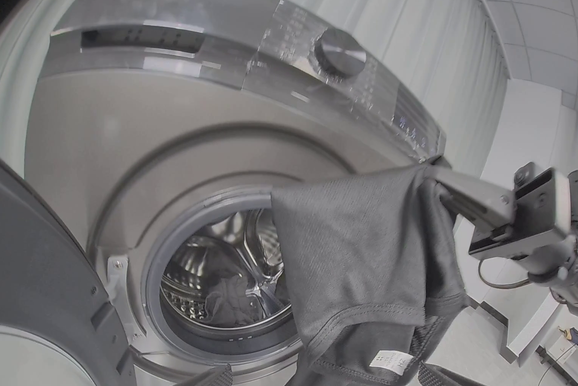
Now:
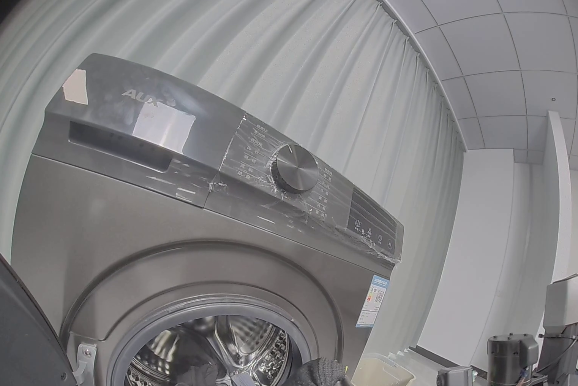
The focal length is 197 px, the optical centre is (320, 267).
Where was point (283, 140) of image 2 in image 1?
[324, 24]
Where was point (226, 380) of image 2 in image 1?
[255, 290]
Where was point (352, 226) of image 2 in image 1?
[397, 122]
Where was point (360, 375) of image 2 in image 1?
hidden
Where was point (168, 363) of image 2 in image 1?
[198, 277]
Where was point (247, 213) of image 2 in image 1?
[288, 96]
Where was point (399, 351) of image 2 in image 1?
hidden
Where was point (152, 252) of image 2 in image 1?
[185, 142]
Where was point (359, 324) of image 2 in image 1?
hidden
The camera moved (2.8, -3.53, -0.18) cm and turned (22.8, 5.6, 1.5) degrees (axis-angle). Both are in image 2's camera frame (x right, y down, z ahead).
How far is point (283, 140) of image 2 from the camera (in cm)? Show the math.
Same point in image 1: (324, 24)
Lens distortion: too large to triangulate
Estimated depth ≈ 21.4 cm
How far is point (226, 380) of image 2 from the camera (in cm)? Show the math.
Same point in image 1: (255, 290)
Lens distortion: too large to triangulate
Estimated depth ≈ 53.7 cm
